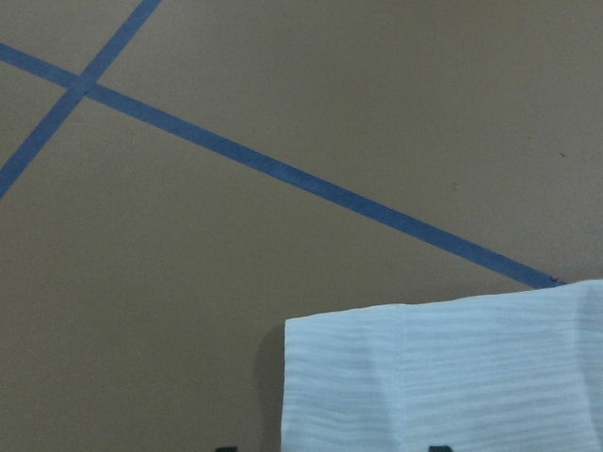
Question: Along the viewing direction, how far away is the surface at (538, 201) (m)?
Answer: 0.235 m

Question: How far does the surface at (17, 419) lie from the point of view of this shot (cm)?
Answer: 17.4 cm

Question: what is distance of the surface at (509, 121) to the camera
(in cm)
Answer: 25.4 cm

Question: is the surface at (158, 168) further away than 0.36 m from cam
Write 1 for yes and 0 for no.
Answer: 0

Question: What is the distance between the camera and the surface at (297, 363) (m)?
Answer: 0.182 m

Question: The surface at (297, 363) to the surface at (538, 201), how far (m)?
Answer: 0.156 m

